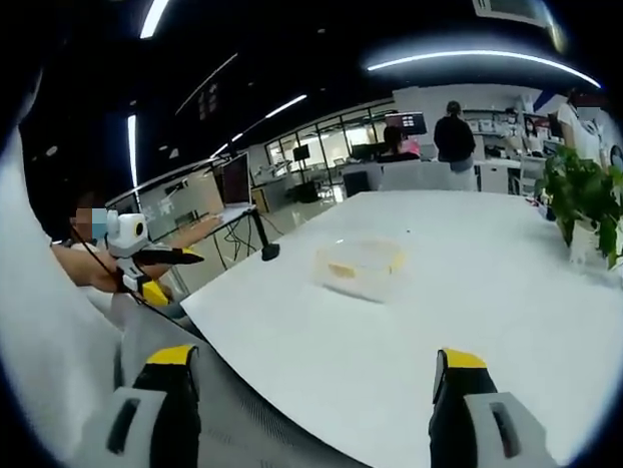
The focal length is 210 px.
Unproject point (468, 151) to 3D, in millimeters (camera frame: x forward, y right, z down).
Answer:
(1736, 1725, -950)

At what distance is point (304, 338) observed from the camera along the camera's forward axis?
0.335 metres

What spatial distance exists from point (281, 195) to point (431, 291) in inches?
208.21

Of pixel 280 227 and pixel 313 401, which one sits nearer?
pixel 313 401

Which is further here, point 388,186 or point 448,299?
point 388,186

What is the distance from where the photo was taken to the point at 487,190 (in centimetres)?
189.7

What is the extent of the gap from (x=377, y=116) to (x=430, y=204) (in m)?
5.230

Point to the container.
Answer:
[360, 265]

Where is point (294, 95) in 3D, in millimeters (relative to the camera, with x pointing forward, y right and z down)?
(4089, -384, -3190)

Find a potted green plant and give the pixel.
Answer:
(585, 197)

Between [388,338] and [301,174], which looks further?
[301,174]

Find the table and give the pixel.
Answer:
(494, 313)

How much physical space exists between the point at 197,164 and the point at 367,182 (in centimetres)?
473.6

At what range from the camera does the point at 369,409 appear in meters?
0.185

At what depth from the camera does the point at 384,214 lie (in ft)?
2.734

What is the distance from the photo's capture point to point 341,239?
2.297 feet

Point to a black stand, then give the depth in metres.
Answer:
[264, 251], 0.717 metres

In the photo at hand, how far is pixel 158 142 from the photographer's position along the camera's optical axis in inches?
143.63

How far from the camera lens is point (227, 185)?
1.028 m

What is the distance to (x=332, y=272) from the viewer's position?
42.9cm

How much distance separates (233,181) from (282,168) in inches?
196.05
